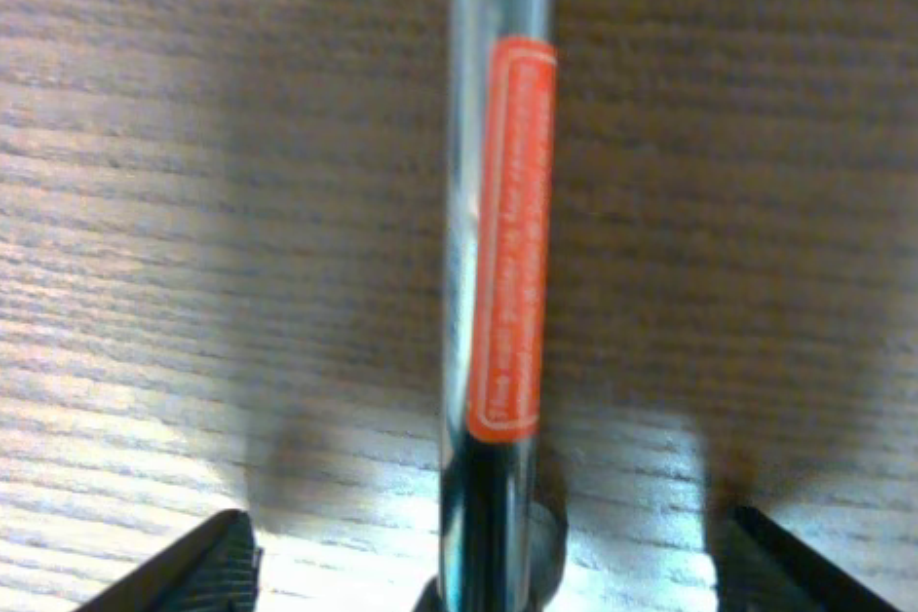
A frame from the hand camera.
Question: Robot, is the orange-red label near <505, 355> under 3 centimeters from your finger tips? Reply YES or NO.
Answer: NO

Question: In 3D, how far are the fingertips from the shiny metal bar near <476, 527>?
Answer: Roughly 0.038 meters.

